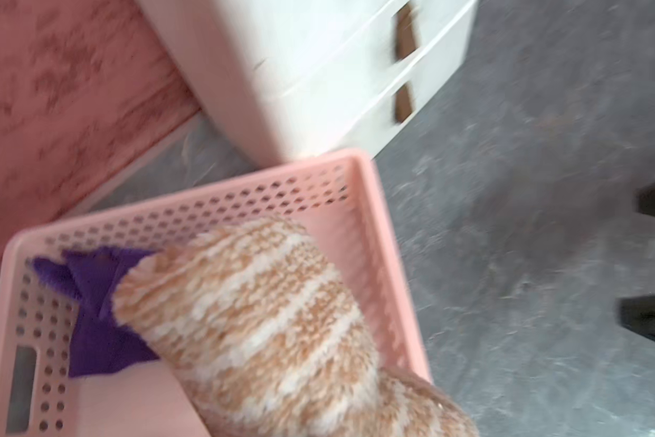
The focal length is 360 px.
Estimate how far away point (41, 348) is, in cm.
32.0
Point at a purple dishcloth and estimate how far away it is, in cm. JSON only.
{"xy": [106, 347], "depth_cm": 33.7}
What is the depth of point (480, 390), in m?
0.312
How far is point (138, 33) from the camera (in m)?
0.369
